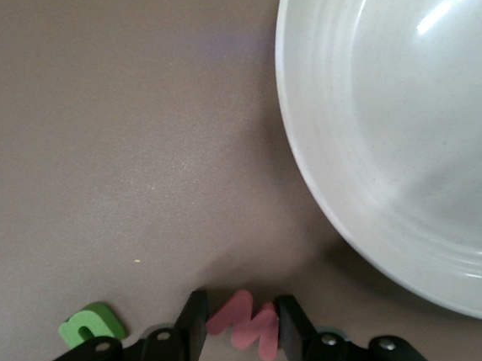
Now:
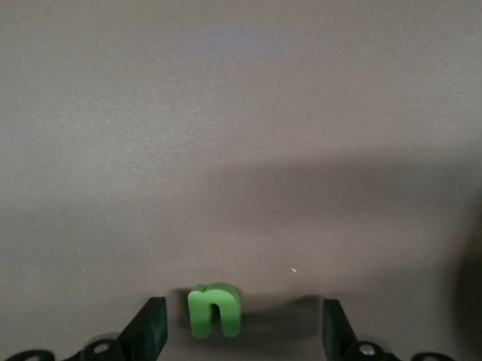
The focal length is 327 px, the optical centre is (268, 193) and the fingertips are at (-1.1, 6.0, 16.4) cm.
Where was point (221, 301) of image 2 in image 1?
[87, 322]
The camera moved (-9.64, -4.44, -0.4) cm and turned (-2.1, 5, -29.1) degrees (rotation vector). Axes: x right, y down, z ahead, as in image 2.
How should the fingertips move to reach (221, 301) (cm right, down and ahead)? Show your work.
Same point in image 1: (87, 322)
Lens distortion: small
Without the rotation = (87, 322) rotated by (2.1, -5, 29.1) degrees = (10, 200)
Parallax in x = 10 - 221 = -211 px
Pixels from centre = 10 - 268 = -258 px
Depth = (focal length * move right - pixels from centre * move ahead) / parallax = (327 * (-9.64) - (-258) * (-0.4)) / (-211) = (-3152.28 - 103.2) / (-211) = -3255.48 / (-211) = 15.4 cm
Right of the camera = (x - centre x) * depth / focal length = (221 - 268) * 15.4 / 327 = -2.2 cm
Down from the camera = (y - centre y) * depth / focal length = (301 - 193) * 15.4 / 327 = 5.1 cm
From the fingertips = (right, down, depth) - fingertips = (-2.2, 5.1, 15.4) - (-1.1, 6.0, 16.4) = (-1.1, -0.9, -1.0) cm
Would the fingertips close on that exact spot? yes
